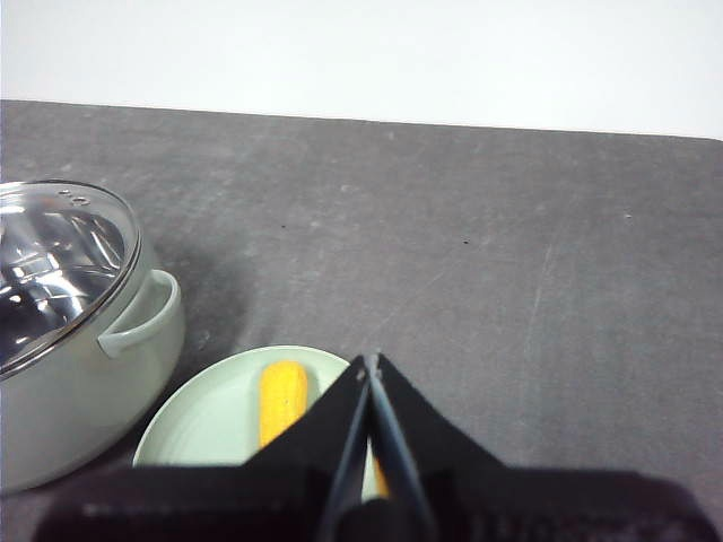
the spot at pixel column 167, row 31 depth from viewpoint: 79.5 cm
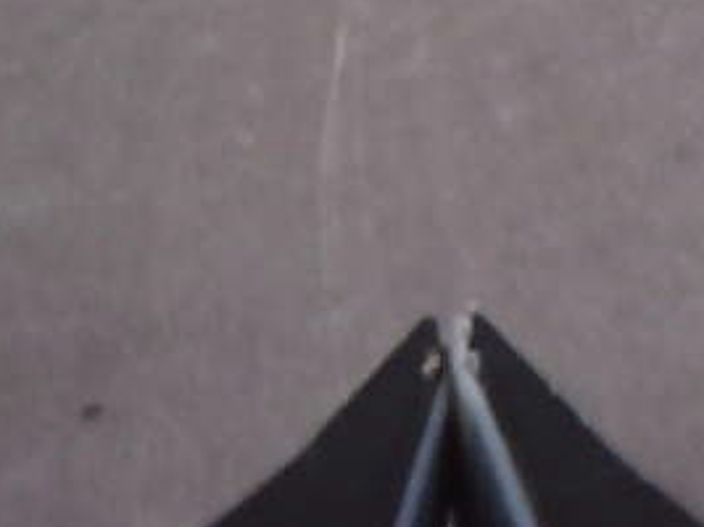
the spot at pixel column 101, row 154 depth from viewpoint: 41.4 cm
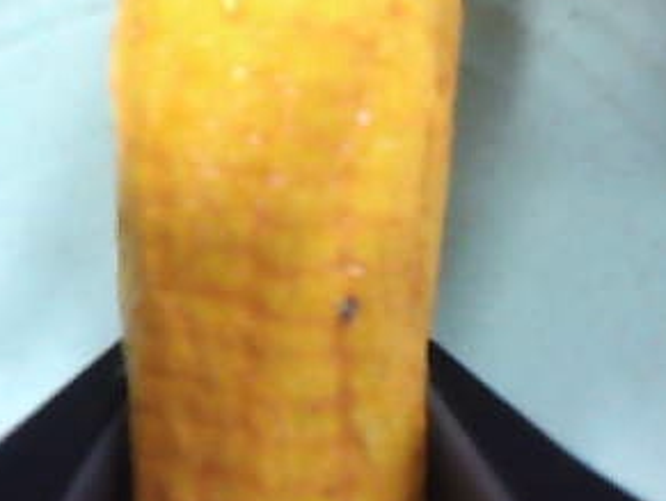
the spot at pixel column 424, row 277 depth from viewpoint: 10.4 cm
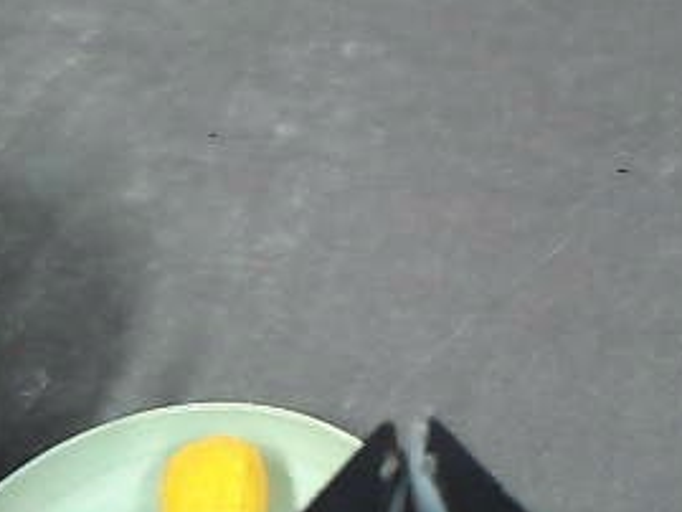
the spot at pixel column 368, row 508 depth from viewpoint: 10.5 cm
